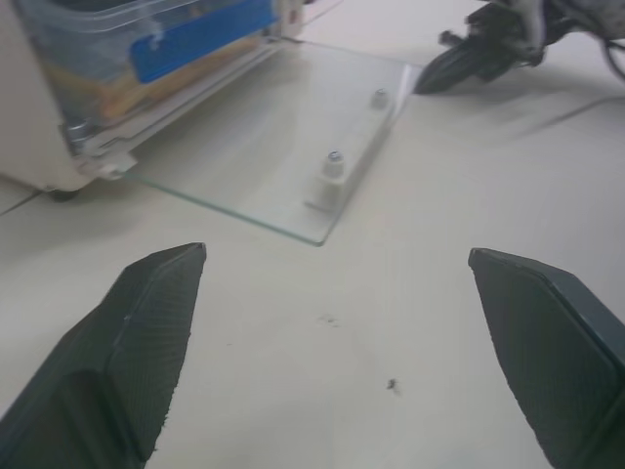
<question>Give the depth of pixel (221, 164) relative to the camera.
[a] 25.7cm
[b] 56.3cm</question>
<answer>a</answer>
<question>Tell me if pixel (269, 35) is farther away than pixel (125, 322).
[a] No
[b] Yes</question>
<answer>b</answer>
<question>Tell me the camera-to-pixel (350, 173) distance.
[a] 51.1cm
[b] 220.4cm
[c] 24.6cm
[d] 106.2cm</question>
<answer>c</answer>
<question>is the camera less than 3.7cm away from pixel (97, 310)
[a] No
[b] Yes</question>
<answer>a</answer>
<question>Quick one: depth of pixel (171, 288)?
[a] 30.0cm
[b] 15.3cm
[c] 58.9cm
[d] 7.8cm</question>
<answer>d</answer>
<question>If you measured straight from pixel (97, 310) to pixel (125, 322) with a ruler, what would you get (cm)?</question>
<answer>0.8cm.</answer>
